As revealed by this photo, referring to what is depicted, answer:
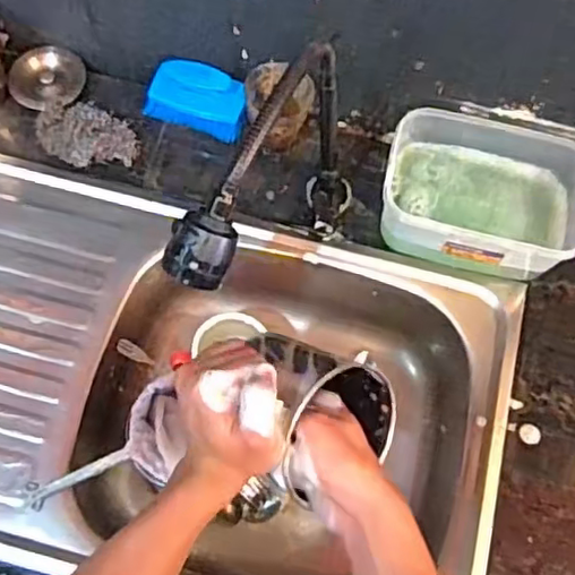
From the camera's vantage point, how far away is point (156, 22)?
0.760m

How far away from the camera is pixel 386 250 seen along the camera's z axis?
77.6cm

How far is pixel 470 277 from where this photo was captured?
2.494 ft

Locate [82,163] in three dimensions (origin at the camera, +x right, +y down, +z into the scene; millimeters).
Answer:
(-220, -131, 746)

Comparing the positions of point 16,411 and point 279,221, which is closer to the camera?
point 16,411

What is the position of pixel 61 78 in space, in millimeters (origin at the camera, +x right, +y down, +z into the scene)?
(-265, -242, 821)

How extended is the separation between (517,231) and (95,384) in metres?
0.458

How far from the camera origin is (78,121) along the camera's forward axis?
745 mm

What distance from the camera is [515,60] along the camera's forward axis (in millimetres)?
689

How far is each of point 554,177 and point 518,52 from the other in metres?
0.152

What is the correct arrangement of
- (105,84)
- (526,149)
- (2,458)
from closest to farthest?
(2,458)
(526,149)
(105,84)

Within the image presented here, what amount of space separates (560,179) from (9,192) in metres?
0.682

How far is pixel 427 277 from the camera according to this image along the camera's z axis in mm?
764

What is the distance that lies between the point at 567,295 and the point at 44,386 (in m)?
0.546

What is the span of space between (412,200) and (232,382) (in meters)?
0.370

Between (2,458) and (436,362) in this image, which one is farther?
(436,362)

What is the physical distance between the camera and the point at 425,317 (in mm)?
794

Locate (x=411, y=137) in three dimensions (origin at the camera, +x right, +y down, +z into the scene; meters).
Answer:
(0.134, -0.163, 0.788)

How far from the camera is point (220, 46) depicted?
2.492 feet

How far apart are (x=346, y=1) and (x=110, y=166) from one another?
0.301 meters

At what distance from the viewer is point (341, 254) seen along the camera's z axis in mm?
762

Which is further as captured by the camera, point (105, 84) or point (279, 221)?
point (105, 84)

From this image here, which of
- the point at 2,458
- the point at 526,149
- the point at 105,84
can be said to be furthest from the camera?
the point at 105,84
